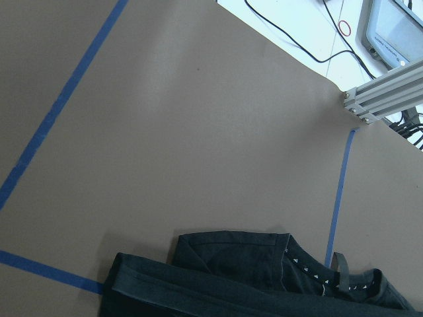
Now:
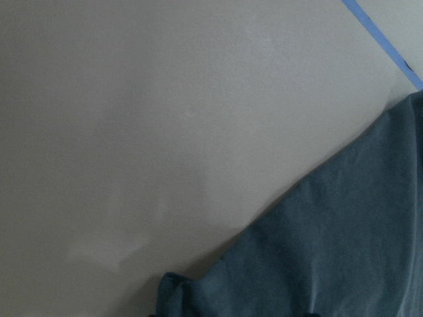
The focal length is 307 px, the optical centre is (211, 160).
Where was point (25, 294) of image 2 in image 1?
out of view
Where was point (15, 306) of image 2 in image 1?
out of view
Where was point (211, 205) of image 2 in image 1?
out of view
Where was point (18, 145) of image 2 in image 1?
out of view
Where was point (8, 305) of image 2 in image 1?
out of view
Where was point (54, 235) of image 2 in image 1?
out of view
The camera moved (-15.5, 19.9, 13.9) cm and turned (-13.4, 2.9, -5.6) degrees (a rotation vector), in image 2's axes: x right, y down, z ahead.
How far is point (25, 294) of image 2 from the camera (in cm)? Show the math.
In image 1: out of view, so can't triangulate
Depth by eye ≈ 13.2 cm
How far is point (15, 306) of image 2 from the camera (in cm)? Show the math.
In image 1: out of view, so can't triangulate
Depth by eye ≈ 13.0 cm
